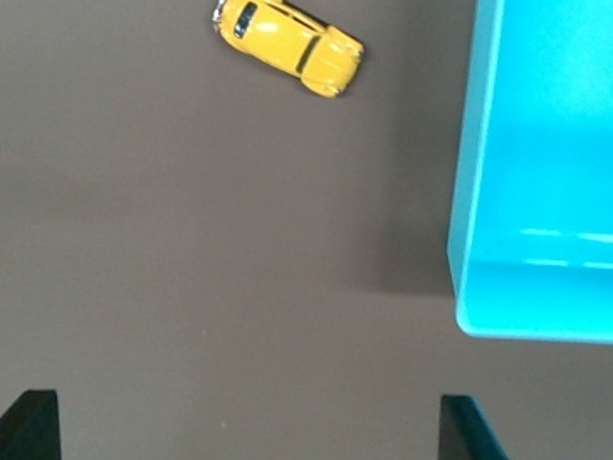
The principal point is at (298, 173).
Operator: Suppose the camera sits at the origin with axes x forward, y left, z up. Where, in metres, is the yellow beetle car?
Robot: (0.451, 0.020, 0.100)
